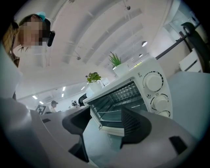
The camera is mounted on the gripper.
What depth does the camera see the point at (x=99, y=60) at in centimetres? Leave out the unit.
410

Please identify which of the point at (x=78, y=57) and the point at (x=124, y=90) is nearest the camera.
point at (x=124, y=90)

Tell me how far into the scene the point at (x=141, y=64) sits, measured from the camera. (Unit: centimetres) Leave out the unit.
10

what depth is the point at (x=130, y=48) at
(Unit: centimetres) Leave out the unit.
365

